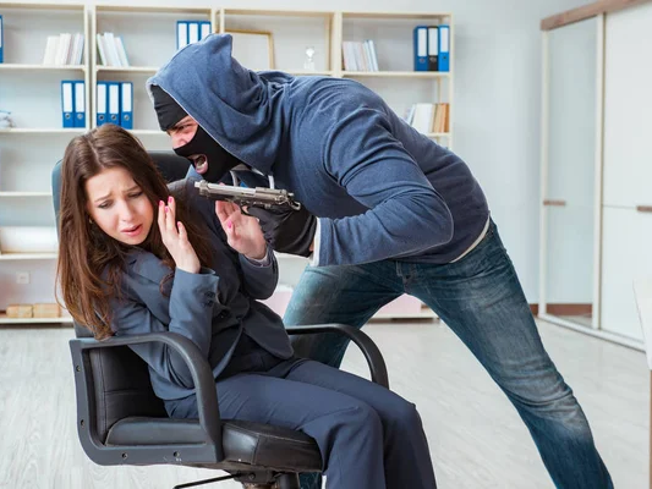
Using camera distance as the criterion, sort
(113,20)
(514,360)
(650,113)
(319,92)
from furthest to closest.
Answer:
(113,20), (650,113), (514,360), (319,92)

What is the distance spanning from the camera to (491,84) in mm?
6447

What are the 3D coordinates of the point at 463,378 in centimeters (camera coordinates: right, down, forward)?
(61, 59, 439)

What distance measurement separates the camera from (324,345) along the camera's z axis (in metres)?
2.17

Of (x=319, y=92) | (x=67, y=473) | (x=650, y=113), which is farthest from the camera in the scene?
(x=650, y=113)

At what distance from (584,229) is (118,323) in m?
4.45

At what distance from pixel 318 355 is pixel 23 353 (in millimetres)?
3214

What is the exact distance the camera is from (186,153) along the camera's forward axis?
1843mm

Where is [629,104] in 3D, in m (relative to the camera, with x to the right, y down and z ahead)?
(1.62, -0.75, 5.30)

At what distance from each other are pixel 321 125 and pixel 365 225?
21cm

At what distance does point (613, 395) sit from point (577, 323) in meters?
1.84

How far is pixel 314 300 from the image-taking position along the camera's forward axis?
7.12 feet

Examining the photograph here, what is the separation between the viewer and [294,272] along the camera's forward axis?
6.32 metres

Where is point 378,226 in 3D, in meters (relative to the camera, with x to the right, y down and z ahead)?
(0.08, -0.03, 1.59)

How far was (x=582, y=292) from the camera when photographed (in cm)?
594

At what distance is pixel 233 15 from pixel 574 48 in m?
2.10

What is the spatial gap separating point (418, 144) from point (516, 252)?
4.73 metres

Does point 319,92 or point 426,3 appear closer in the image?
point 319,92

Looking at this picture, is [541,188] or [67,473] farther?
[541,188]

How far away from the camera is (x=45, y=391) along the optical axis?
412 cm

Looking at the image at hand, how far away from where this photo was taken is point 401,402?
5.89 feet

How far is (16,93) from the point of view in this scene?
19.6 feet

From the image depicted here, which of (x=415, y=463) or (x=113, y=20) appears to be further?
(x=113, y=20)
